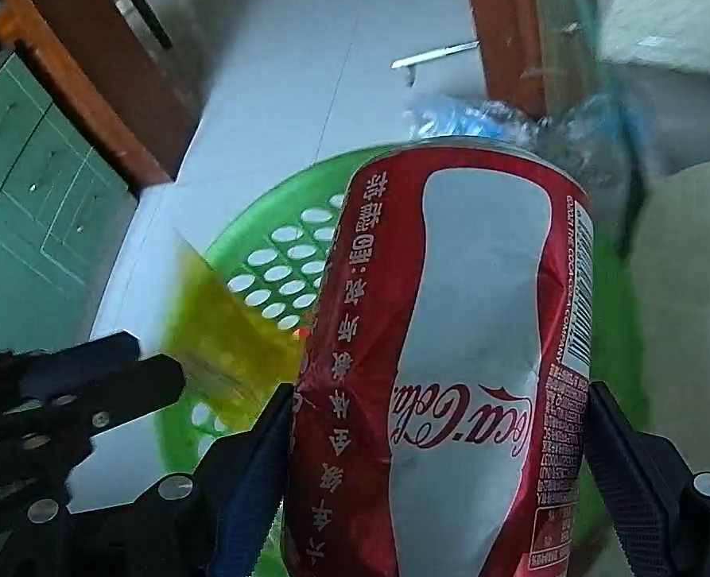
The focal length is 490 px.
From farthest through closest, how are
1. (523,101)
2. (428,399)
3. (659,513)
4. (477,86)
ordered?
(477,86), (523,101), (428,399), (659,513)

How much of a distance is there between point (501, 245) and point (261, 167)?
4.643ft

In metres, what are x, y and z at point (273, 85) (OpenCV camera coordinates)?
(-0.311, -0.719, 1.639)

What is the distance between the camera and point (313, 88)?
5.058 feet

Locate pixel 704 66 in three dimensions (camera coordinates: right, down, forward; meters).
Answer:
(0.161, -0.106, 0.169)

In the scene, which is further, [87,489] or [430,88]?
[430,88]

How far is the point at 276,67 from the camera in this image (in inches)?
66.80

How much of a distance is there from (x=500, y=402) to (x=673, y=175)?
0.469 feet

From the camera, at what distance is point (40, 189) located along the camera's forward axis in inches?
46.93

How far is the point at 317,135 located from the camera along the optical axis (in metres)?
1.41

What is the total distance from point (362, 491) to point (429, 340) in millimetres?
31

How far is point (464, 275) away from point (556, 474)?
4.4cm

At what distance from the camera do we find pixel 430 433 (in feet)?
0.27

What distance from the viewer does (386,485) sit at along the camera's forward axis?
0.08 metres

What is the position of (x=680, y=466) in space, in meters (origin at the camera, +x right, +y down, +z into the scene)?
(0.058, 0.034, 0.071)

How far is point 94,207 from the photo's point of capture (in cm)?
138.8

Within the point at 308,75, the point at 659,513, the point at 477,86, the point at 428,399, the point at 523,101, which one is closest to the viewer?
the point at 659,513

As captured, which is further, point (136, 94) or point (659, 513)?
point (136, 94)

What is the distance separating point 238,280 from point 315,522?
0.25 metres

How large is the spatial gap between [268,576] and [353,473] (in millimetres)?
164

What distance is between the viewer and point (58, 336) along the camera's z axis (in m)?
1.26

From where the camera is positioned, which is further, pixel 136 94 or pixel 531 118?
pixel 136 94

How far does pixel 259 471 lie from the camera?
3.54 inches
